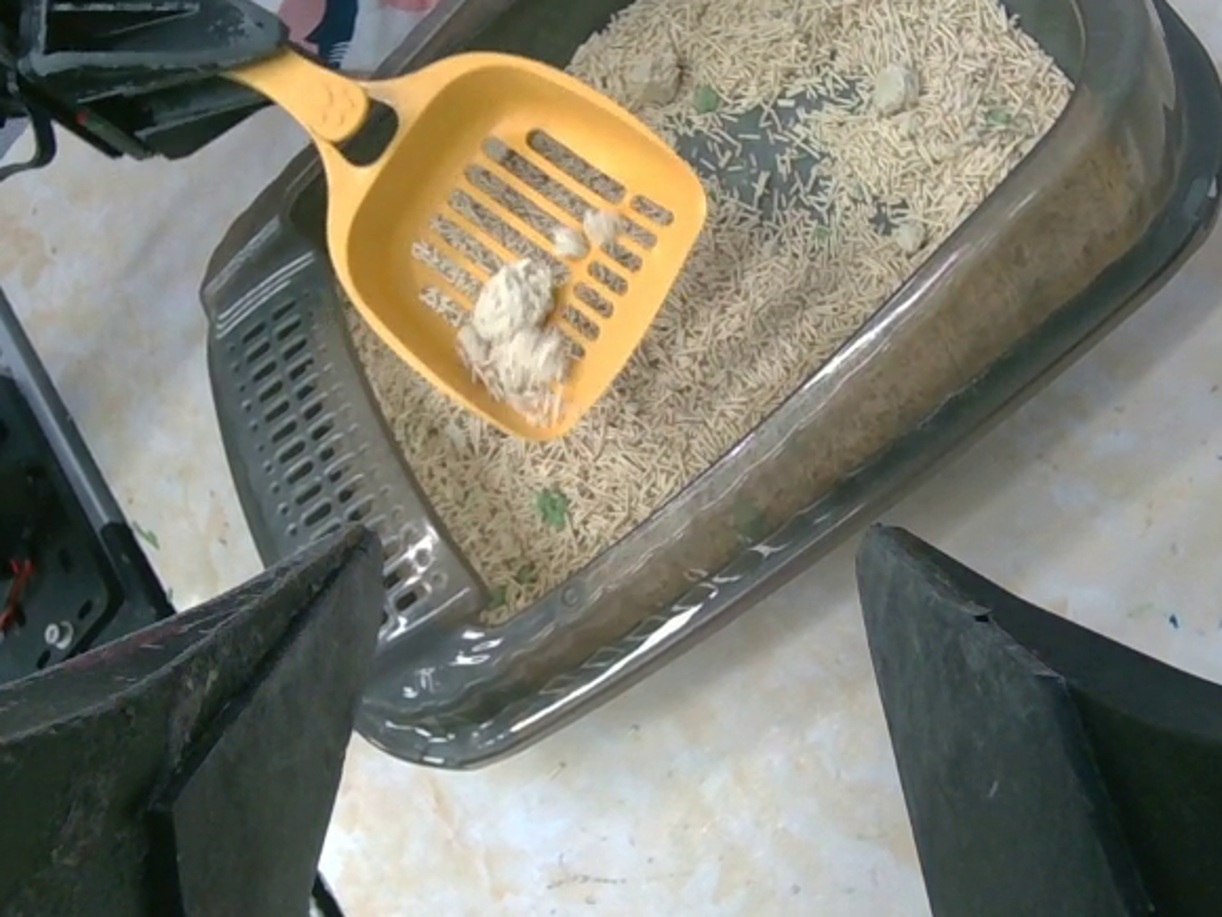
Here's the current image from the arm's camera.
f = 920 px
The yellow slotted scoop width, in inches?
roughly 3.9 inches
Quick one: depth of the yellow slotted scoop, in inches?
roughly 12.2 inches
